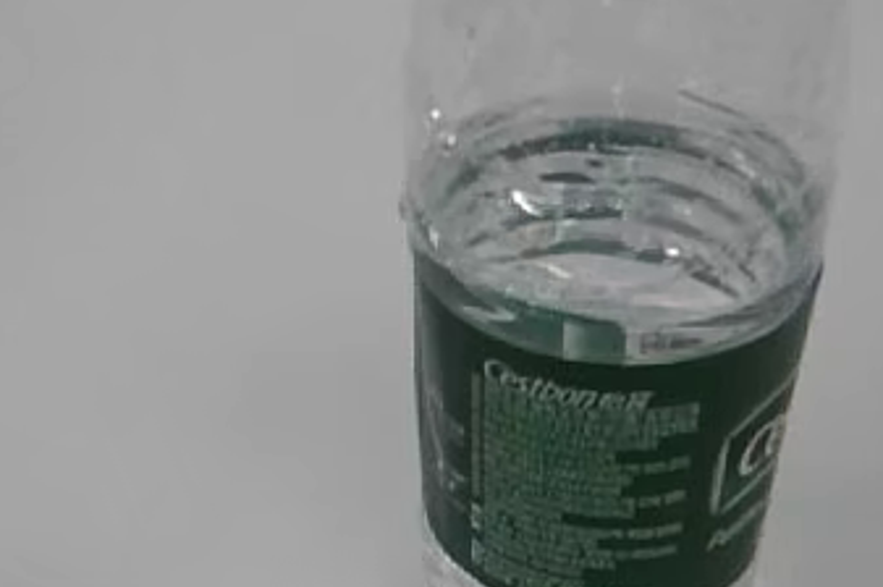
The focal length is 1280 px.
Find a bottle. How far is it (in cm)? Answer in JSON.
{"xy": [554, 423], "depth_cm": 17.9}
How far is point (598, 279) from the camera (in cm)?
16.7
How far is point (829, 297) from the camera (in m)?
0.30
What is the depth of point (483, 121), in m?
0.16
